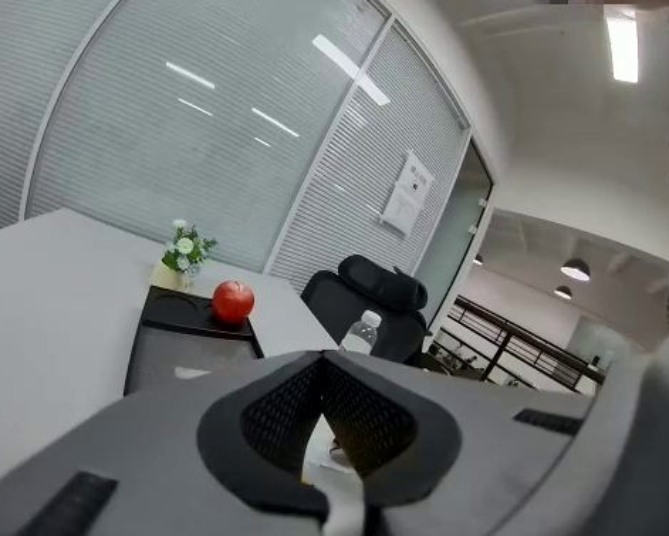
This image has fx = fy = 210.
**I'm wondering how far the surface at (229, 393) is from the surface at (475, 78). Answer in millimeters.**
2458 mm.

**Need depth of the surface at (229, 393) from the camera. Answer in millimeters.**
68 mm.

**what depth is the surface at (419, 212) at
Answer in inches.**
57.7 in.

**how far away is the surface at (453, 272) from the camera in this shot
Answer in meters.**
2.249 m.

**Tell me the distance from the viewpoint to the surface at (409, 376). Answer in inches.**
3.3 in.

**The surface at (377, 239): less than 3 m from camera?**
Yes.

